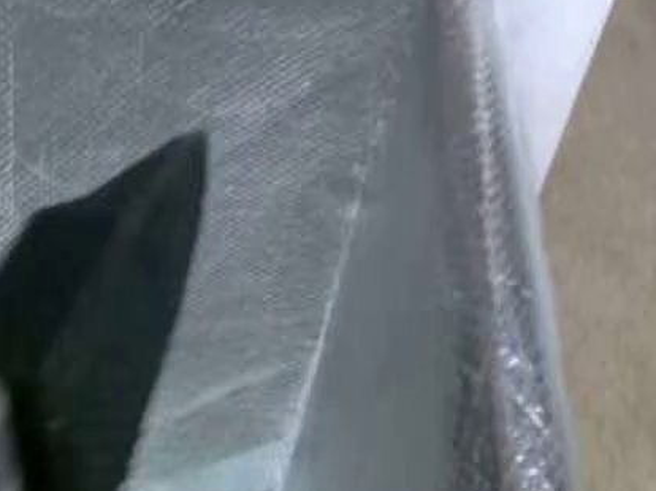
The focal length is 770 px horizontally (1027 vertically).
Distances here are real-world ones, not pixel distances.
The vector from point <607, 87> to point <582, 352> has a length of 10.2 inches.
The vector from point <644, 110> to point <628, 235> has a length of 5.8 inches.
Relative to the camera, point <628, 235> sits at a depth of 22.4 inches.
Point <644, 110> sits 26.5 inches from the camera.
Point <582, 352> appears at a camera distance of 19.4 inches.
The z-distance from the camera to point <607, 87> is 26.7 inches.
